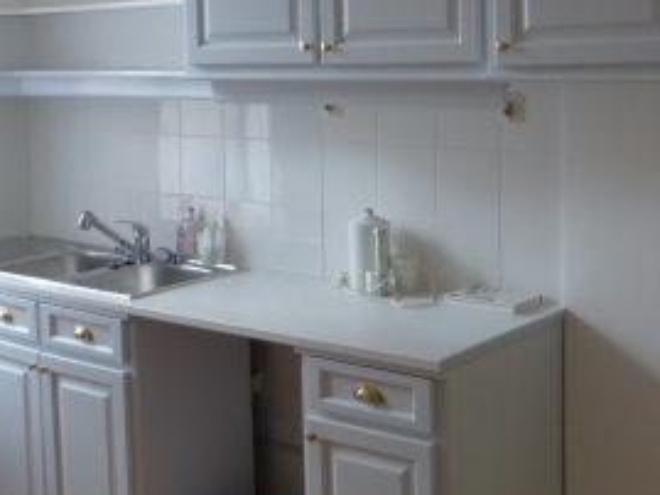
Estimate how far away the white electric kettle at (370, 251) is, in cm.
328.9
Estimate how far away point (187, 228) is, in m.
3.787
